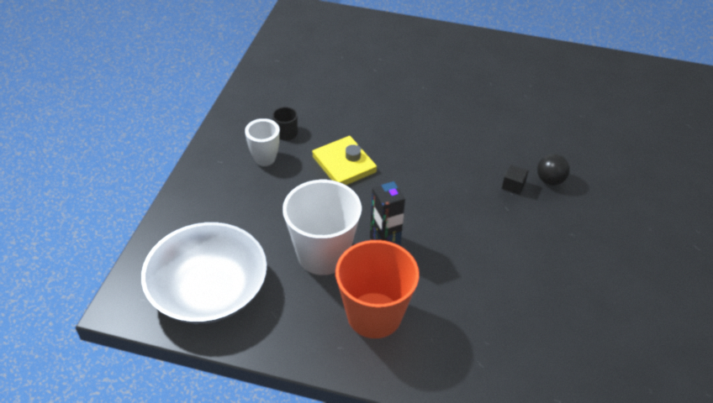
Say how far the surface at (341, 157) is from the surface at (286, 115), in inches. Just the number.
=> 4.5
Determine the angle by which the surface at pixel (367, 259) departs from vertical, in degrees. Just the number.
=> 10
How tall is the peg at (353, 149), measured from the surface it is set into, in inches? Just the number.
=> 0.5
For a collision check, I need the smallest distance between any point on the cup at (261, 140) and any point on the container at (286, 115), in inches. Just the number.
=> 0.9
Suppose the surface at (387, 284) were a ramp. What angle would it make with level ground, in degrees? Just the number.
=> 80
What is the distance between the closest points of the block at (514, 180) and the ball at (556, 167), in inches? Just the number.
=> 0.6
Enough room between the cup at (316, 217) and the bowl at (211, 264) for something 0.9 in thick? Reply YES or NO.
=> YES.
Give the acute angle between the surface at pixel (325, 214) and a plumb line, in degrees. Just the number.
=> 9
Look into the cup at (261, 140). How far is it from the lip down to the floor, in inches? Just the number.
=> 2.1
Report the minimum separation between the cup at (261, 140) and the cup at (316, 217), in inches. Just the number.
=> 5.0
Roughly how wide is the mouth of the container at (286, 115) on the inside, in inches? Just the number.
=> 1.3
